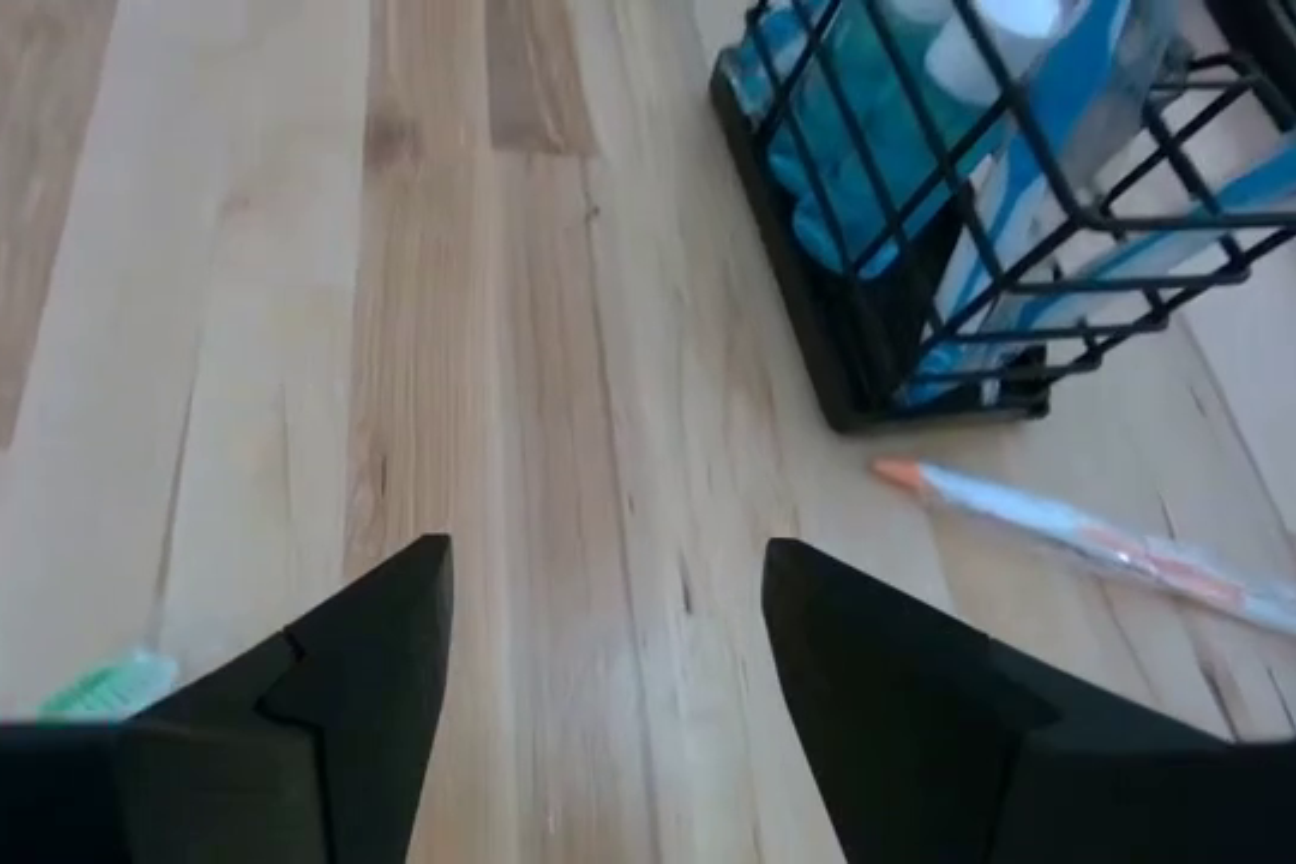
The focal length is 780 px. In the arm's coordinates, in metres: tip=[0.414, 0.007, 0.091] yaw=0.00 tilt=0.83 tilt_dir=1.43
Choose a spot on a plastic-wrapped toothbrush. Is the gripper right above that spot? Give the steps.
Plastic-wrapped toothbrush: pixel (1136, 560)
Going straight down, the gripper lands at: (515, 682)
Offset right in the picture ≈ 0.194 m
Offset up in the picture ≈ 0.040 m
Picture right, in the arm's axes = (cos(yaw), sin(yaw)) = (cos(0.00), sin(0.00)) = (1.000, 0.000)
Picture up, in the arm's axes = (-sin(yaw), cos(yaw)) = (0.000, 1.000)
Move = offset right × picture right + offset up × picture up = 0.194 × (1.000, 0.000) + 0.040 × (0.000, 1.000) = (0.194, 0.040) m
New position = tip + move = (0.414, 0.007) + (0.194, 0.040) = (0.608, 0.047) m
Length of the move = √(0.194² + 0.040²) = 0.198 m
Lined up (within 0.02 m)? 0.198 ≥ 0.02, so no
